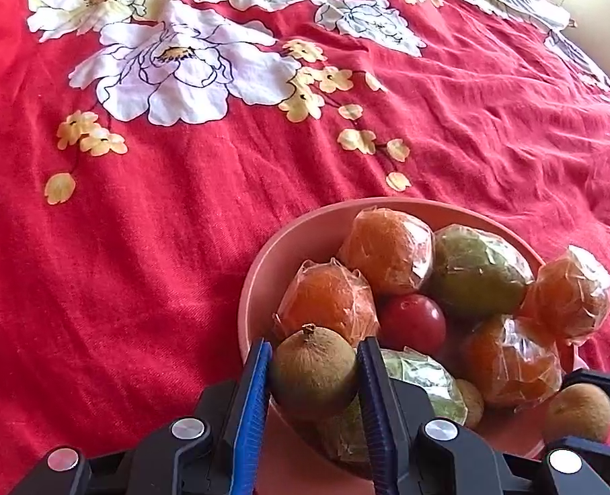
[INFO] the small brown round fruit at [315, 372] depth value: 104 mm
[INFO] the point at [574, 407] distance from viewpoint: 107 mm
[INFO] range to the point at [0, 217]: 153 mm
[INFO] the pink bowl at [259, 266] distance to camera: 161 mm
[INFO] nearer to lens (the point at [422, 336] / the point at [321, 18]): The point at [422, 336]
[INFO] the point at [93, 58] camera distance: 232 mm
[INFO] camera depth of the point at [255, 326]: 151 mm
